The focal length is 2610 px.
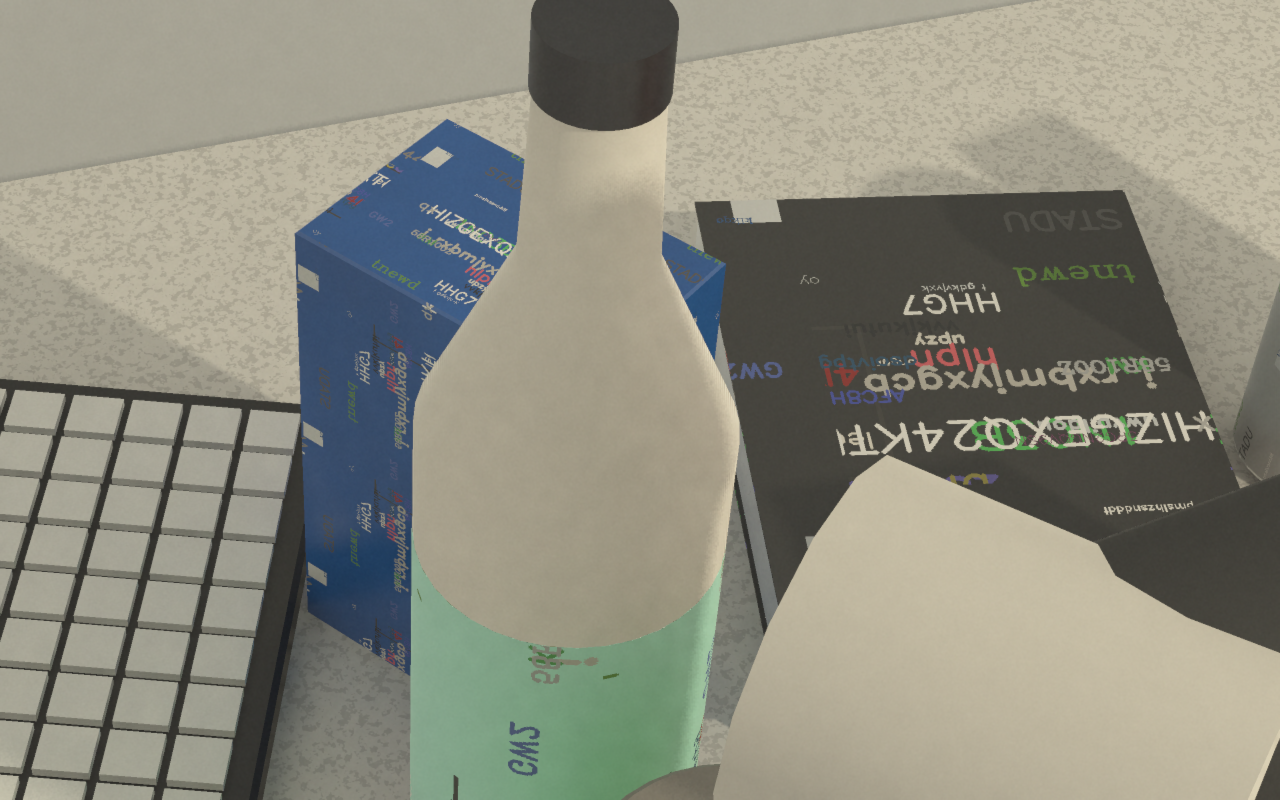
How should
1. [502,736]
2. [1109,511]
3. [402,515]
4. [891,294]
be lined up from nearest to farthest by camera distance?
[502,736]
[402,515]
[1109,511]
[891,294]

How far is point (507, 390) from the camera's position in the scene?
0.57 m

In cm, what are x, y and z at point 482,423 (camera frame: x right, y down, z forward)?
(-3.5, 0.5, 57.7)

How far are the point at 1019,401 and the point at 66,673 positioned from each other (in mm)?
315

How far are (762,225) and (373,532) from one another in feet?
0.71

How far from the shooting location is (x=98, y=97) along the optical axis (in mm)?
1093

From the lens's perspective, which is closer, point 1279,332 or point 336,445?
point 336,445

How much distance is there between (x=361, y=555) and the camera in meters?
0.76

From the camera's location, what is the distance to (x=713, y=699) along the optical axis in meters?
0.79

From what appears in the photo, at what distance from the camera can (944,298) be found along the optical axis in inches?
34.83

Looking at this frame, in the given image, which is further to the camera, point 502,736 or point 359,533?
point 359,533

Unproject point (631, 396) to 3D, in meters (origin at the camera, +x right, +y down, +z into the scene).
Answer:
(-0.002, -0.001, 0.569)

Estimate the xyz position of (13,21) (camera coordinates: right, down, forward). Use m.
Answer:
(-0.253, -0.153, 1.053)

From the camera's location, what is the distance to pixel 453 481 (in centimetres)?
58.5

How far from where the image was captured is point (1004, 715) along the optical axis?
1.043ft

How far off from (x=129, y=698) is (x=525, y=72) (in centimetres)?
48.5

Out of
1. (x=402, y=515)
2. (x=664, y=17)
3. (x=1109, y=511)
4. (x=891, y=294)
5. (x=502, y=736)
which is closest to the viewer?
(x=664, y=17)

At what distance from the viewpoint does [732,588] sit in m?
0.82

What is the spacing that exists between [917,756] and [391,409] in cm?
40.7

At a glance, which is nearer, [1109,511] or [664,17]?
[664,17]

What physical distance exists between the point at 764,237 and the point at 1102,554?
56.8cm

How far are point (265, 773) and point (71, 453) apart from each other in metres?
0.14

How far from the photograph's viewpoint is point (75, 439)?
2.706ft
